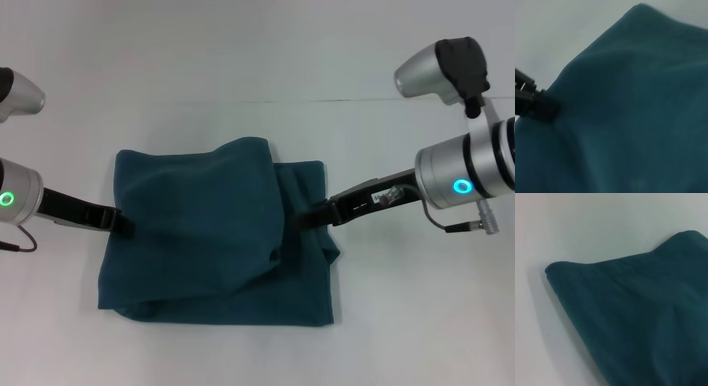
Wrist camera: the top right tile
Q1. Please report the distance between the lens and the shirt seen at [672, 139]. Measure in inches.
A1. Looks like 12.3 in.

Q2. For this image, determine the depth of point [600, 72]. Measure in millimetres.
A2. The depth is 387 mm.

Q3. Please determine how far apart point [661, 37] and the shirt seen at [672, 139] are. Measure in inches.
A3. approx 5.0 in

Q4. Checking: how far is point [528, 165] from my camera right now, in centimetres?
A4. Close to 36.3 cm.

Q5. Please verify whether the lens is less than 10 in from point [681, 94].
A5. No.

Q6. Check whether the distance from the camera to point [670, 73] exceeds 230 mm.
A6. Yes.

